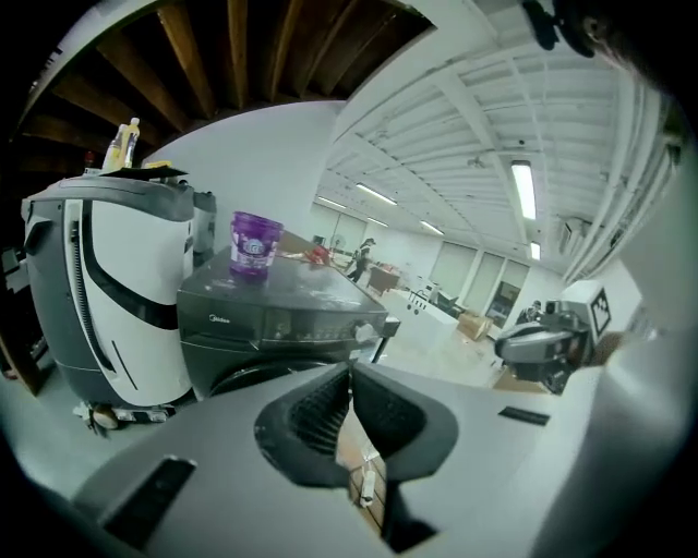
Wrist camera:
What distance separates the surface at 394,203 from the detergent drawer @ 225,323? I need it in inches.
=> Straight line: 182.9 inches.
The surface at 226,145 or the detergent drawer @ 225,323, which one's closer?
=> I'd say the detergent drawer @ 225,323.
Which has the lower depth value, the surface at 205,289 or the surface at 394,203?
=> The surface at 205,289 is closer to the camera.
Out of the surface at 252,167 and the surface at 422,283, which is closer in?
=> The nearer one is the surface at 252,167.
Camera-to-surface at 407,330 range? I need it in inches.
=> Around 122.2 inches.
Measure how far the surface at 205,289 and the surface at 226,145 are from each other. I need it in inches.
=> Looks like 67.8 inches.
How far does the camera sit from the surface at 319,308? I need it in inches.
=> Somewhere near 16.5 inches.
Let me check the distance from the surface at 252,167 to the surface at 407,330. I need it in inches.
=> Straight line: 138.5 inches.
